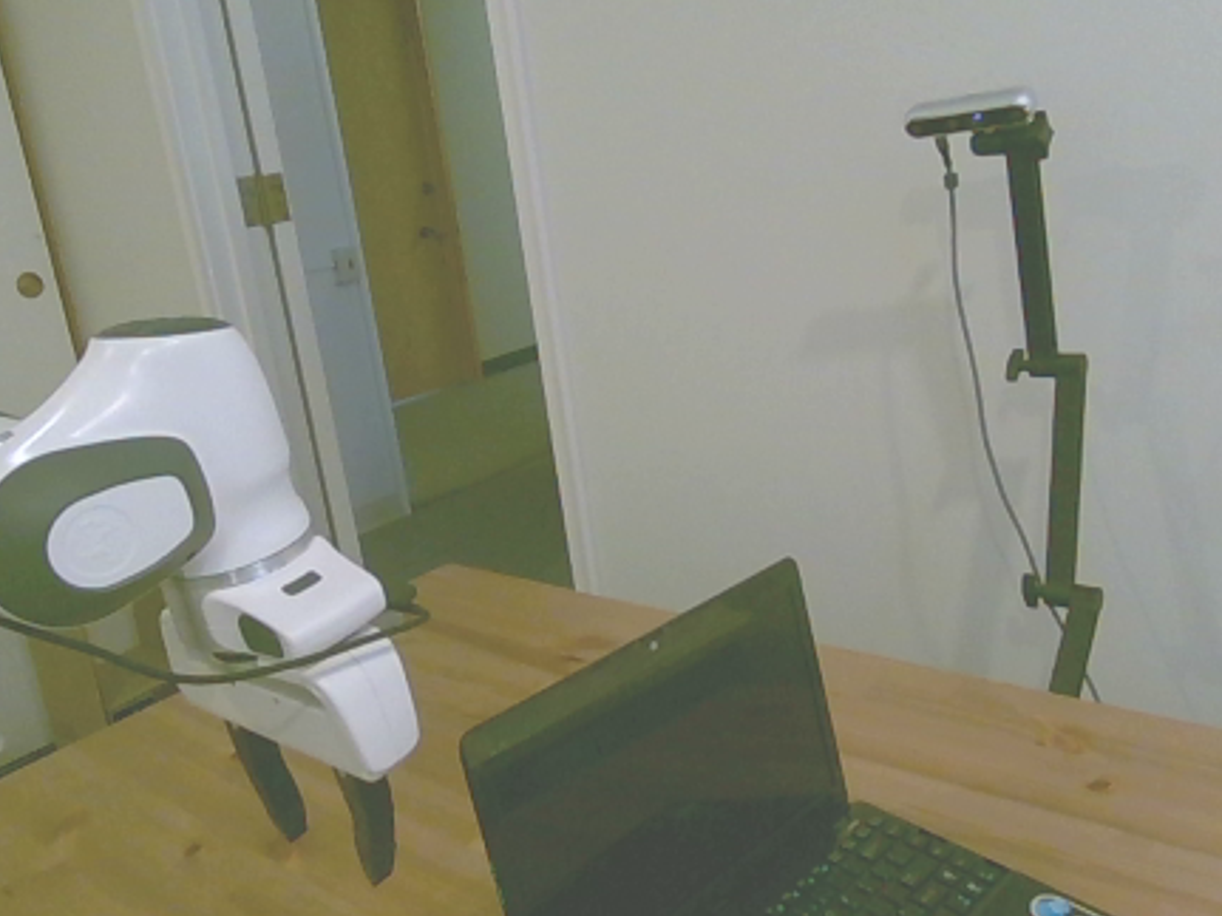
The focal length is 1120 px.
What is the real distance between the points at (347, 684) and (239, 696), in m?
0.118
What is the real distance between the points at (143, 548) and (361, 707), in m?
0.139
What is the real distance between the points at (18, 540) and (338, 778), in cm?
23.2
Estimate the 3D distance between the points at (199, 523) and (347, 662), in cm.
10.5
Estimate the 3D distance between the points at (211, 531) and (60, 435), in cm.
8.4
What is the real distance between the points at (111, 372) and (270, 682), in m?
0.199
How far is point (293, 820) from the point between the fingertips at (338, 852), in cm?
4.2
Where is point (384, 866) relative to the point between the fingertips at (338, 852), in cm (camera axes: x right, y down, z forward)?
3.6, -0.4, -3.3
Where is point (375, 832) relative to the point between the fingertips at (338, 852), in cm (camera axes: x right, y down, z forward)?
3.3, -2.9, -4.7
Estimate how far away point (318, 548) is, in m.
0.631
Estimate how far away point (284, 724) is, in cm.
64.0
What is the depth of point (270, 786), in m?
0.708
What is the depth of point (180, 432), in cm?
55.8
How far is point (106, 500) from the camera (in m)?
0.516
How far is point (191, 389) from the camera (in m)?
0.563
